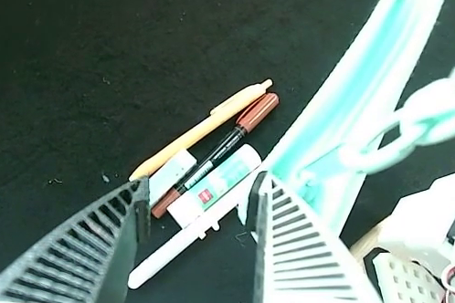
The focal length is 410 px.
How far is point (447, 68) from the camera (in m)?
0.336
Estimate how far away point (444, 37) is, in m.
0.341
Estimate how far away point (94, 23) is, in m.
0.331
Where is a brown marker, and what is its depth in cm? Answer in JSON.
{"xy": [259, 109], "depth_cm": 31.6}
